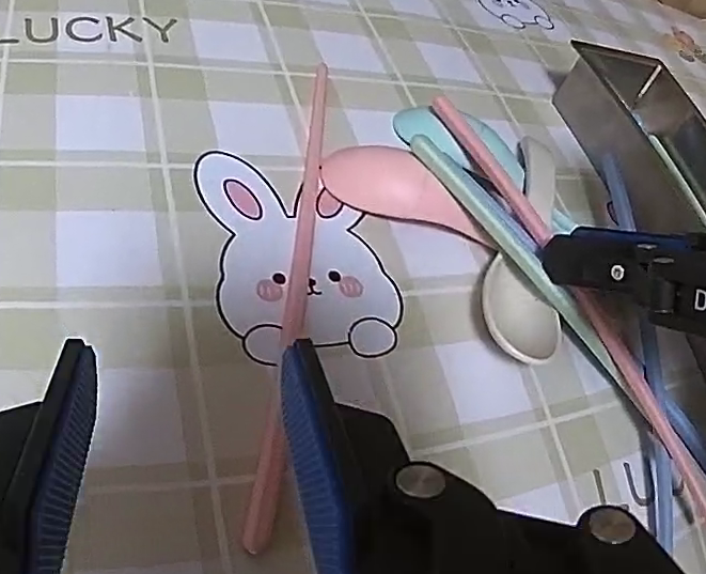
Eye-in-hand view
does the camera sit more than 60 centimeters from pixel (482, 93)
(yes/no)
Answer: No
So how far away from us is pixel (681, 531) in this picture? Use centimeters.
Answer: 24.1 centimeters
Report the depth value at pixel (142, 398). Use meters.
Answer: 0.191 meters
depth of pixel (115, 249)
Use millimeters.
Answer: 215 millimeters
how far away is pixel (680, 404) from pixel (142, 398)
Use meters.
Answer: 0.238 meters
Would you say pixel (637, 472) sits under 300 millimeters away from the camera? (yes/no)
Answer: Yes
